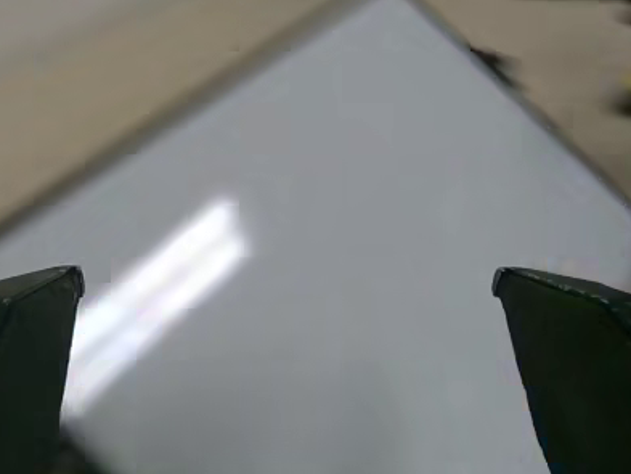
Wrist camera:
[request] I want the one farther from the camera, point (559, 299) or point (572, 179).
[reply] Point (572, 179).
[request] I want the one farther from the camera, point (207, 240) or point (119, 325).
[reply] Point (207, 240).
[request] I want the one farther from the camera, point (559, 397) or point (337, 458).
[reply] Point (337, 458).
